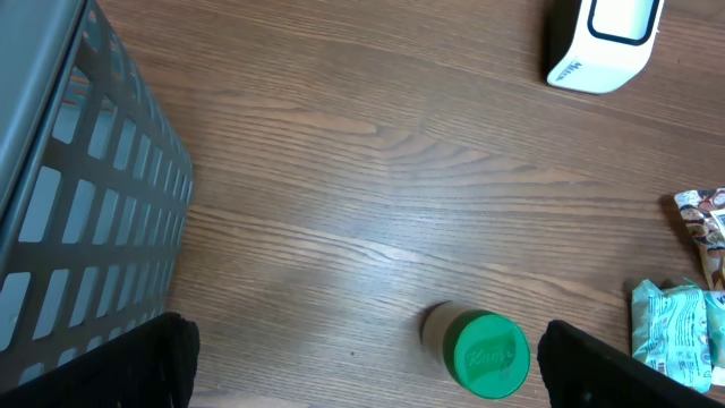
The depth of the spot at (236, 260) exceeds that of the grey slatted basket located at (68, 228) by 21 centimetres.
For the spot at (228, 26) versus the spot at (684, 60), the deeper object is the spot at (684, 60).
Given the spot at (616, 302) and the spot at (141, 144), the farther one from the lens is the spot at (616, 302).
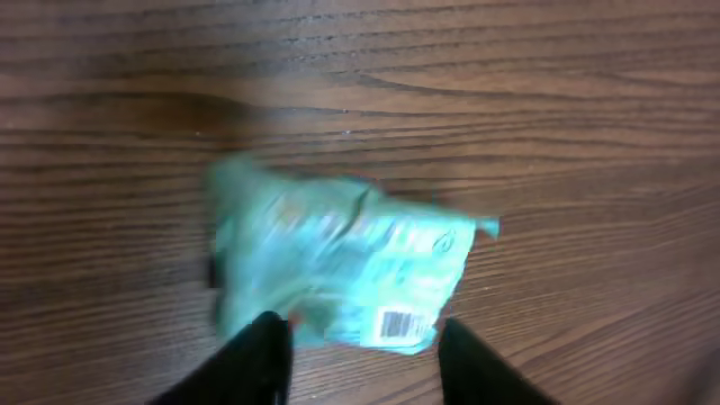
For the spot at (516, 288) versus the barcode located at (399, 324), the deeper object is the spot at (516, 288).
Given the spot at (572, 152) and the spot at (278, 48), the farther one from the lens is the spot at (572, 152).
